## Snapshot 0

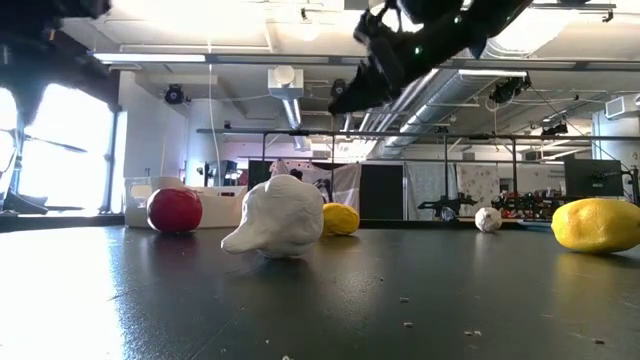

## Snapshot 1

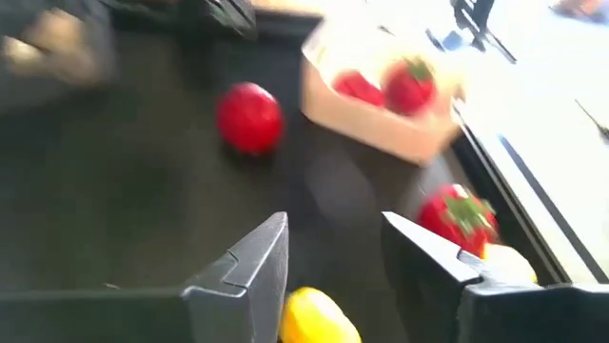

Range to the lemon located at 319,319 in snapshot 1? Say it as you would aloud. Twenty-one centimetres.
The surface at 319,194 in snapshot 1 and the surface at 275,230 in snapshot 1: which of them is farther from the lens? The surface at 319,194 in snapshot 1.
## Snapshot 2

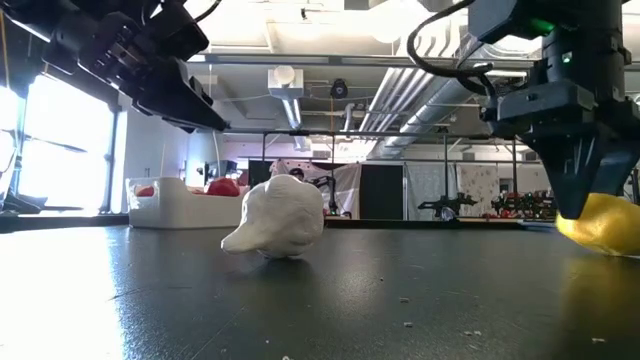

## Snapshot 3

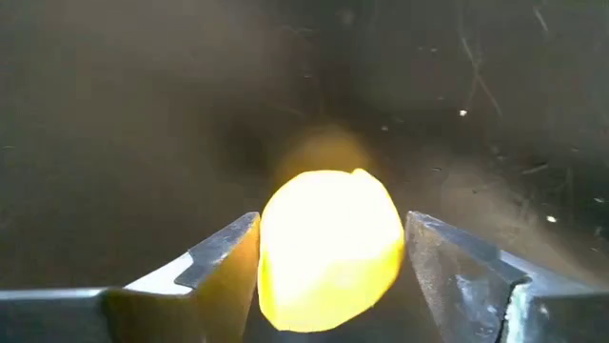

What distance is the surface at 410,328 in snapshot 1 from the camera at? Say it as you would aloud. Eight centimetres.
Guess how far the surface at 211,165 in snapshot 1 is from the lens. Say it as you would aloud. Thirty-three centimetres.
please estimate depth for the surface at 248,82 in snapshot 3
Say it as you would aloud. Thirteen centimetres.
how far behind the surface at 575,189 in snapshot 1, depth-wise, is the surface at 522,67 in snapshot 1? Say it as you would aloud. Eighty-nine centimetres.
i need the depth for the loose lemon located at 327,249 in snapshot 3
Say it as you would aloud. Ten centimetres.
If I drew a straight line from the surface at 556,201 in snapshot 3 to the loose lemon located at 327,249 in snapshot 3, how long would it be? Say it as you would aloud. Eleven centimetres.
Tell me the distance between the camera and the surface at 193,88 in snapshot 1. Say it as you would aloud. Forty centimetres.
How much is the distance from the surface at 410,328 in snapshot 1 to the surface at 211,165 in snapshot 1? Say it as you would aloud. Twenty-eight centimetres.
